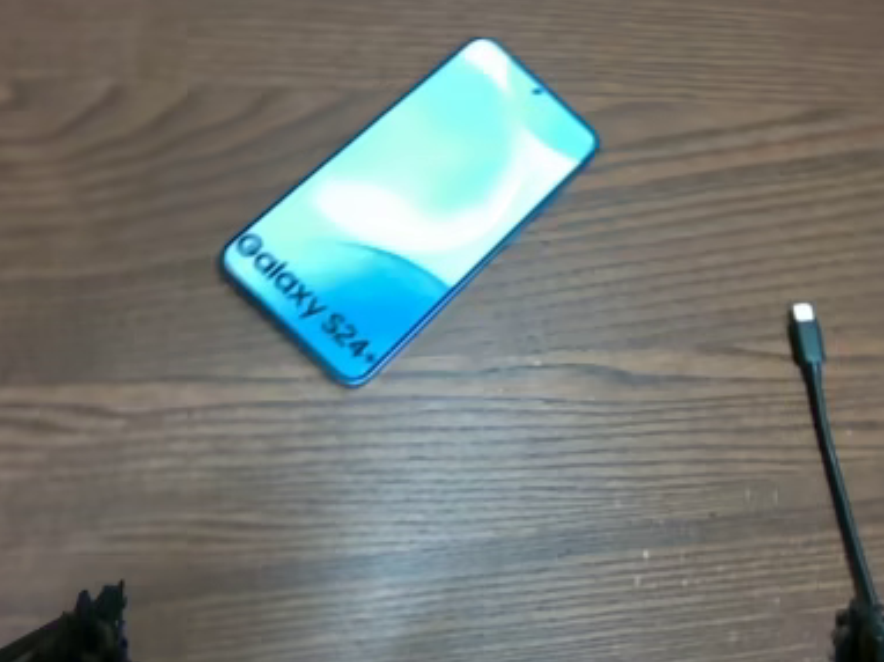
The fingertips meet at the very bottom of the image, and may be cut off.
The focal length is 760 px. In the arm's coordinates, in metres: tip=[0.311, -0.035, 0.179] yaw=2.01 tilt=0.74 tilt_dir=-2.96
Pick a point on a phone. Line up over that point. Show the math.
Phone: pixel (387, 227)
Going straight down, the gripper lands at: (366, 600)
Offset right in the picture ≈ 0.001 m
Offset up in the picture ≈ 0.142 m
Picture right, in the arm's axes = (cos(yaw), sin(yaw)) = (cos(2.01), sin(2.01)) = (-0.425, 0.905)
Picture up, in the arm's axes = (-sin(yaw), cos(yaw)) = (-0.905, -0.425)
Move = offset right · picture right + offset up · picture up = 0.001 · (-0.425, 0.905) + 0.142 · (-0.905, -0.425) = (-0.129, -0.059) m
Target = tip + move = (0.311, -0.035) + (-0.129, -0.059) = (0.182, -0.094) m
Distance to move = √((-0.129)² + (-0.059)²) = 0.142 m
Already lined up (within 0.02 m)? 0.142 ≥ 0.02, so no
